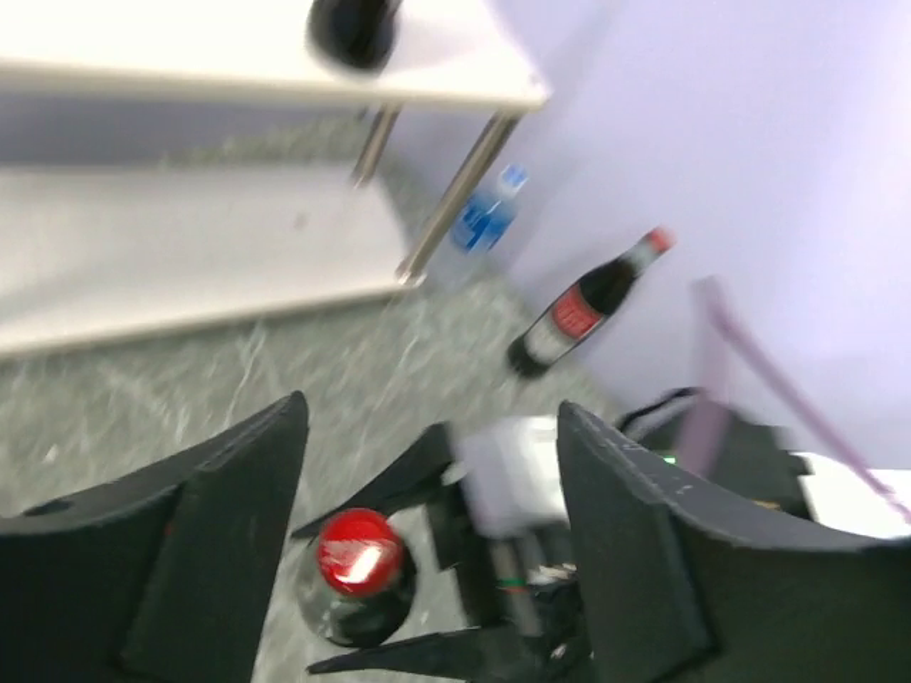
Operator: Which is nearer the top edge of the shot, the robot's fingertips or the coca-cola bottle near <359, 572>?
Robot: The robot's fingertips.
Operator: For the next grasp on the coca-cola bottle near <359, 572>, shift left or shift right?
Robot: Left.
